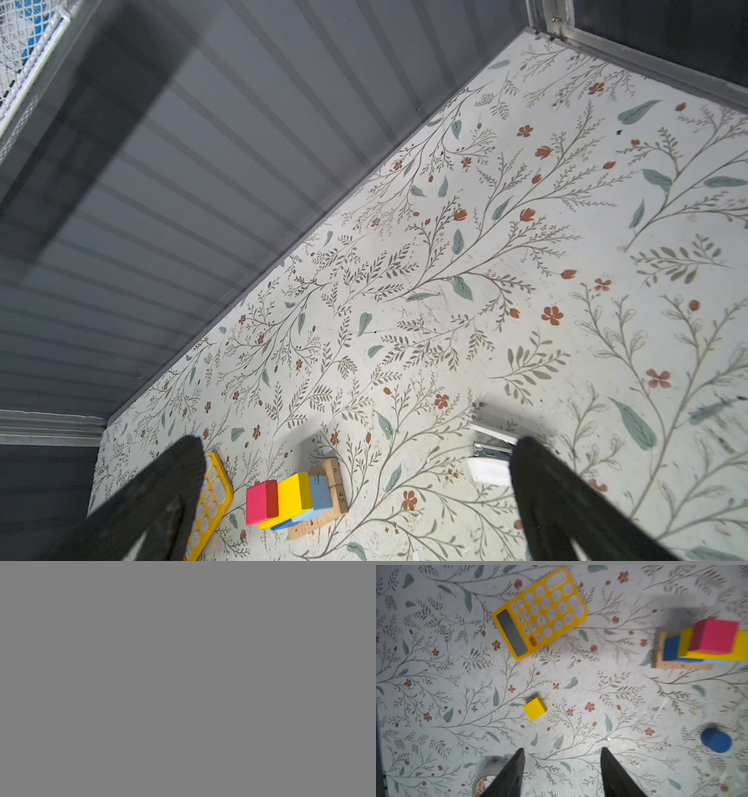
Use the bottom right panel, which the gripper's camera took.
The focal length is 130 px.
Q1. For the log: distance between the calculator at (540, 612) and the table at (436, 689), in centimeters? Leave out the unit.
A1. 25.3

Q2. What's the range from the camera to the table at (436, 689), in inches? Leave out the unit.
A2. 10.3

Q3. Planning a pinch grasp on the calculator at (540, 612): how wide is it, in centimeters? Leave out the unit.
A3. 8.7

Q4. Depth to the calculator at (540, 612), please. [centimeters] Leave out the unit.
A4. 21.0

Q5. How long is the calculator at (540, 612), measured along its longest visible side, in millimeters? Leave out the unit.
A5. 140

